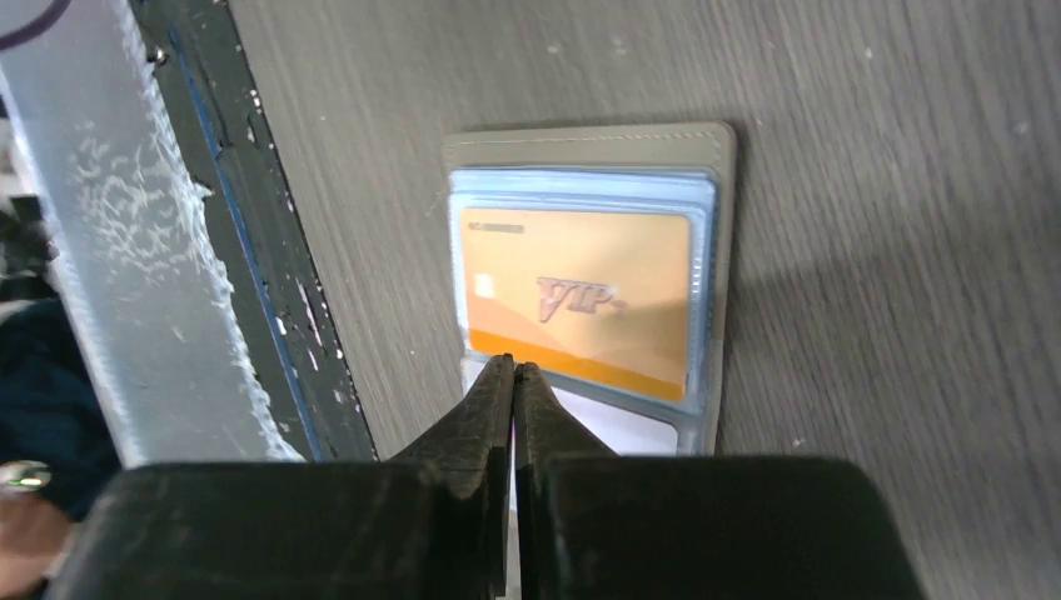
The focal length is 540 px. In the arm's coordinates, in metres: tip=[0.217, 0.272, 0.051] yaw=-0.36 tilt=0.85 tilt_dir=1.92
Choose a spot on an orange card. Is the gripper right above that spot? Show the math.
Orange card: at (577, 301)
Spot straight below the gripper: (576, 340)
Error right in the picture ≈ 0.000 m
Error up in the picture ≈ 0.013 m
Picture right, in the arm's axes = (cos(yaw), sin(yaw)) = (cos(-0.36), sin(-0.36)) = (0.936, -0.352)
Picture up, in the arm's axes = (-sin(yaw), cos(yaw)) = (0.352, 0.936)
Move = error right × picture right + error up × picture up = 0.000 × (0.936, -0.352) + 0.013 × (0.352, 0.936) = (0.005, 0.012) m
Goal = tip + move = (0.217, 0.272) + (0.005, 0.012) = (0.222, 0.284) m
Length of the move = √(0.005² + 0.012²) = 0.013 m
Lined up (within 0.02 m)? 0.013 < 0.02, so yes
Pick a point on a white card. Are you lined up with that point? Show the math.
White card: at (627, 433)
Spot straight below the gripper: (576, 340)
Error right in the picture ≈ 0.019 m
Error up in the picture ≈ -0.028 m
Picture right, in the arm's axes = (cos(yaw), sin(yaw)) = (cos(-0.36), sin(-0.36)) = (0.936, -0.352)
Picture up, in the arm's axes = (-sin(yaw), cos(yaw)) = (0.352, 0.936)
Move = error right × picture right + error up × picture up = 0.019 × (0.936, -0.352) + (-0.028) × (0.352, 0.936) = (0.008, -0.033) m
Goal = tip + move = (0.217, 0.272) + (0.008, -0.033) = (0.225, 0.239) m
Length of the move = √(0.008² + (-0.033)²) = 0.034 m
Lined up (within 0.02 m)? 0.034 ≥ 0.02, so no
